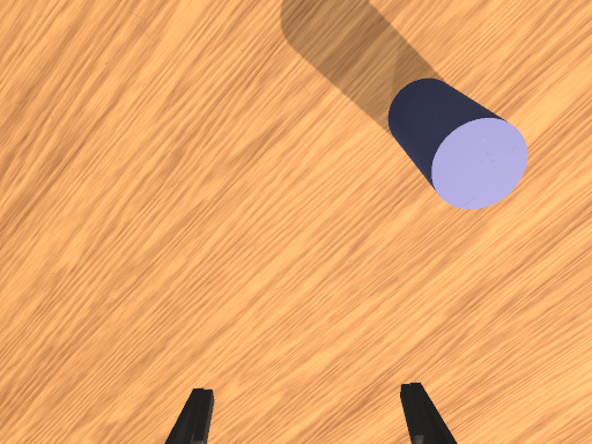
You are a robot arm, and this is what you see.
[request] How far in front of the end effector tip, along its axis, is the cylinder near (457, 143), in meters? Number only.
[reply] 0.092
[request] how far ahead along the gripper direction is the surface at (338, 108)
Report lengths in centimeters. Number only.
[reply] 16.3
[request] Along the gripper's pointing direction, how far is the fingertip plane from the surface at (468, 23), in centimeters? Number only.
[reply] 16.7
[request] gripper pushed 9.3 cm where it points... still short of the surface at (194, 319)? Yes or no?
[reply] yes
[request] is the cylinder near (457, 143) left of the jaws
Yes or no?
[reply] no
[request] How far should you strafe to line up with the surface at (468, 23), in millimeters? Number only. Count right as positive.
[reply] +80
